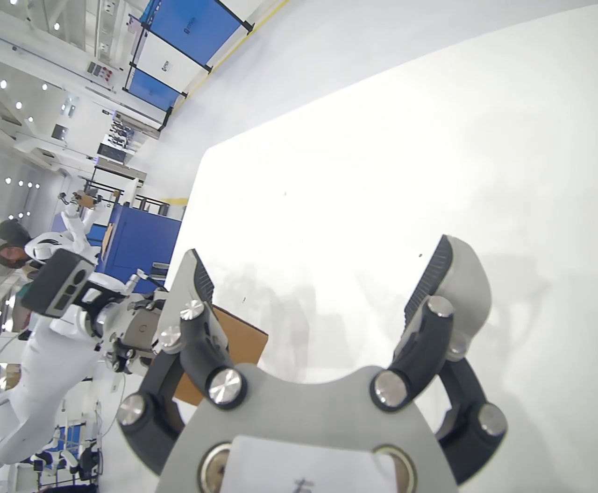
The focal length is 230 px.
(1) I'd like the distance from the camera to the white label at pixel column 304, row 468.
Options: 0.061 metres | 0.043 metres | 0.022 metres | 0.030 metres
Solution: 0.043 metres
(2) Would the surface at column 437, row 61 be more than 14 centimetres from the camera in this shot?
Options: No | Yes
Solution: Yes
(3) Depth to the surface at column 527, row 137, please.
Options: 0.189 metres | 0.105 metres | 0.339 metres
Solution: 0.189 metres
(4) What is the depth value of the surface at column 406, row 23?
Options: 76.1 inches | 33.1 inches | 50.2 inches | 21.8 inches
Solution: 50.2 inches
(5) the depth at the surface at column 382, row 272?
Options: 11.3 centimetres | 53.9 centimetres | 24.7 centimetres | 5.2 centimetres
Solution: 24.7 centimetres
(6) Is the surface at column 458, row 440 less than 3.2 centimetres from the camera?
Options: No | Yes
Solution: No
